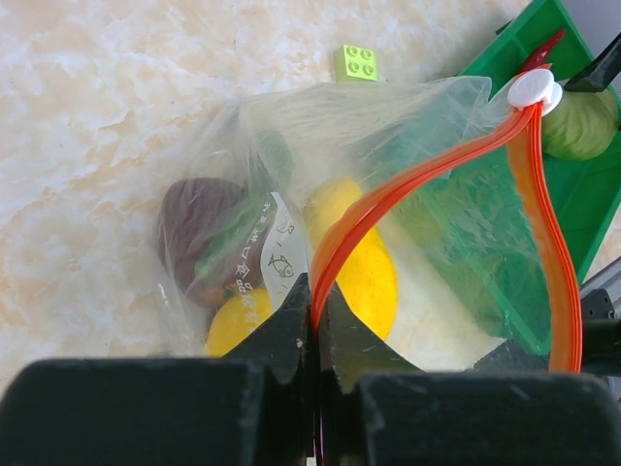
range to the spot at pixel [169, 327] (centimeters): 29.8
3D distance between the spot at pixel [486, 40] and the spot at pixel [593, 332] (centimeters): 37.0
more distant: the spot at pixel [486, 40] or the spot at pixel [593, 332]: spot at pixel [486, 40]
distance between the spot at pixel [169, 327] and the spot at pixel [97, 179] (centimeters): 11.6
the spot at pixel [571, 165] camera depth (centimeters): 56.3
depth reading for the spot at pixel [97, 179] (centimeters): 29.3
